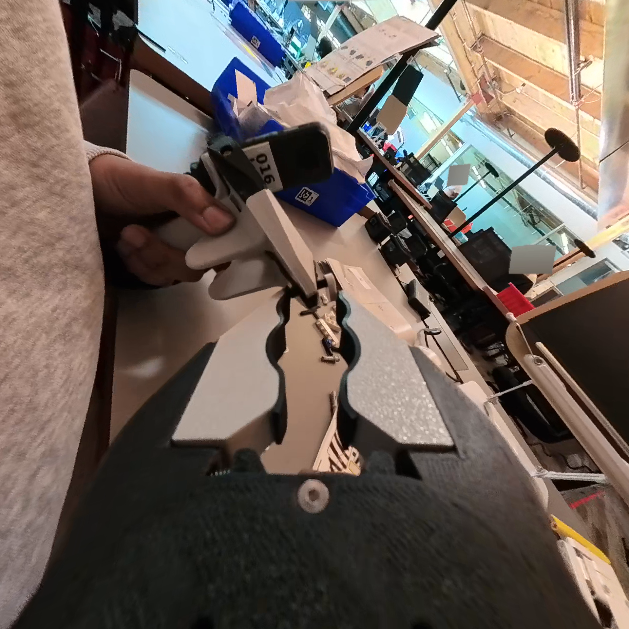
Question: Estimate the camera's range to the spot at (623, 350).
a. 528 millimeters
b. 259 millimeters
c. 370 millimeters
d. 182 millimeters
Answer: c

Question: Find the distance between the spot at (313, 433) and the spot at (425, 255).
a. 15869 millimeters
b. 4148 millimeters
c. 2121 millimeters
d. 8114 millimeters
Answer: c

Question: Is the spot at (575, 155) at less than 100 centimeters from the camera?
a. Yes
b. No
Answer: b

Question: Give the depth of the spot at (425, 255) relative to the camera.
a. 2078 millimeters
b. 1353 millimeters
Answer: a

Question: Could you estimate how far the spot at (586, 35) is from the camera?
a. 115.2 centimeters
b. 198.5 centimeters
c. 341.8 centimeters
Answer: c

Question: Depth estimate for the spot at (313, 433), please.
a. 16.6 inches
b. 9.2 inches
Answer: b

